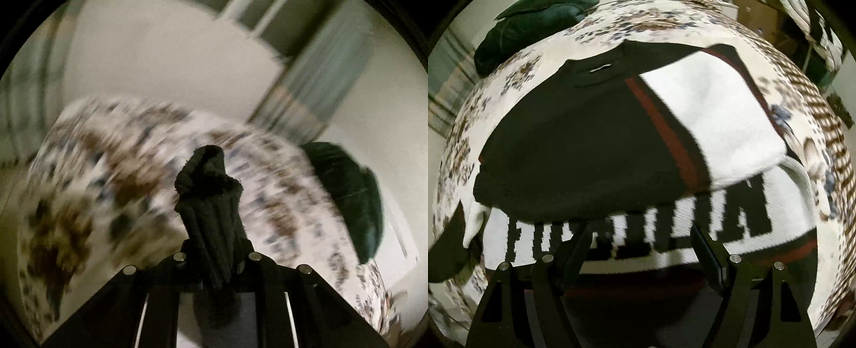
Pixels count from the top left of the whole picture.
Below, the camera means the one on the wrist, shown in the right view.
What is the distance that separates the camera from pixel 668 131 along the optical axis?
0.191 meters

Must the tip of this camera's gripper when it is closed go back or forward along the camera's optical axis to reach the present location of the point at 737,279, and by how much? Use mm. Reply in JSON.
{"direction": "back", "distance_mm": 75}

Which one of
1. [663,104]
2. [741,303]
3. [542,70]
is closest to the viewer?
[741,303]

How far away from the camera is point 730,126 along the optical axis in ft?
0.561

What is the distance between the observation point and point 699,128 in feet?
0.596

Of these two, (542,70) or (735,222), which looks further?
(542,70)

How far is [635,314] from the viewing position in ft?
0.488

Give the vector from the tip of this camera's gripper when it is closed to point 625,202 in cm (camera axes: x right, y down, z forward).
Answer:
(-1.7, -1.2, 5.2)

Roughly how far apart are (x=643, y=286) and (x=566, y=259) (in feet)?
0.403

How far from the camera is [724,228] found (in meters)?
0.158

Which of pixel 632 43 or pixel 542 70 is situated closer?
pixel 632 43

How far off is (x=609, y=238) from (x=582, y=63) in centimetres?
37.0

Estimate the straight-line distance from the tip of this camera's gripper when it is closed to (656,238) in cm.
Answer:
5.3

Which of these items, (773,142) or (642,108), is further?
(642,108)

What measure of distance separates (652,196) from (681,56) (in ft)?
0.841

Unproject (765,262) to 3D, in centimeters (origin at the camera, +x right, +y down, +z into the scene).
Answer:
(14.5, 9.5, 13.1)

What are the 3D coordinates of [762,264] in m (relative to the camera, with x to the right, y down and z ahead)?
(0.140, 0.097, 0.131)

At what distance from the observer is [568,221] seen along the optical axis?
0.633 ft

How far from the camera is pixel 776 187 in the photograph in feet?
0.496

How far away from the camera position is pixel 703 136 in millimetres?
177

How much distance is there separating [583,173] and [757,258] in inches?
9.25

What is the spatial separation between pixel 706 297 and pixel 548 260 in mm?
168

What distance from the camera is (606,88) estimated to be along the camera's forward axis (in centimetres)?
24.3

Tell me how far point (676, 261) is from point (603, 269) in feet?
0.278

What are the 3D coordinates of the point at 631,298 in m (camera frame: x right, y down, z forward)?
(-0.010, 0.137, 0.156)

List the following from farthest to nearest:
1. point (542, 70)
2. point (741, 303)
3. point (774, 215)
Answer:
point (542, 70) > point (774, 215) > point (741, 303)

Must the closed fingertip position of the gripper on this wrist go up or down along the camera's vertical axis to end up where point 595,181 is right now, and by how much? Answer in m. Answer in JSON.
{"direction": "up", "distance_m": 0.035}
